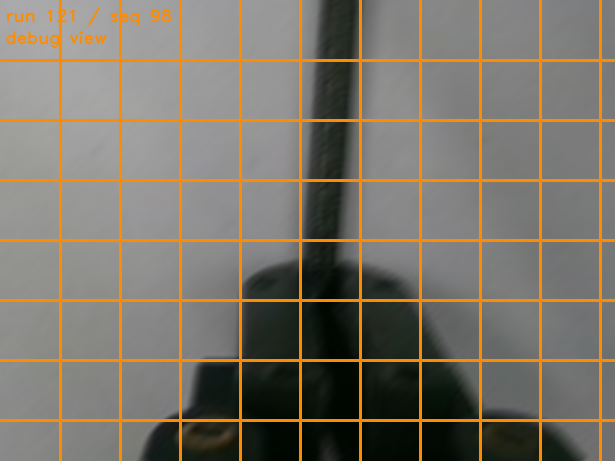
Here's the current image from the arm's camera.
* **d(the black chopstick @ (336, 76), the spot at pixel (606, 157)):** 4.0 cm
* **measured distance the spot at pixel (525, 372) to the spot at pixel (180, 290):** 5.2 cm
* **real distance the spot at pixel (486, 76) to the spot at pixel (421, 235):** 2.4 cm
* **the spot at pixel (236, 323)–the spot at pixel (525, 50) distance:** 5.5 cm
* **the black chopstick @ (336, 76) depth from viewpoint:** 9.9 cm
